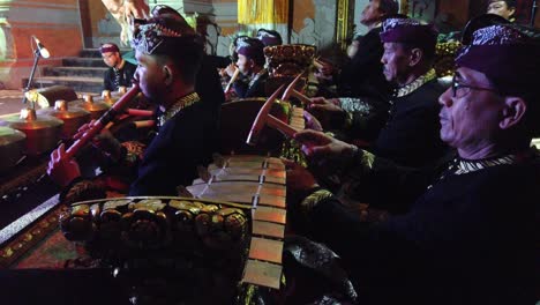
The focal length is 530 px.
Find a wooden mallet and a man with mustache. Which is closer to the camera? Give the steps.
Wooden mallet: at (269, 121), depth ≈ 172.2 cm
Man with mustache: at (407, 97), depth ≈ 220.3 cm
Depths: 172.2 < 220.3
Closer: wooden mallet
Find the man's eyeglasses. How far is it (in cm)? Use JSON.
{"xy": [466, 89], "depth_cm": 133.0}
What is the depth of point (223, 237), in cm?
105.5
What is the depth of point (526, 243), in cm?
122.9
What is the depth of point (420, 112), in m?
2.096
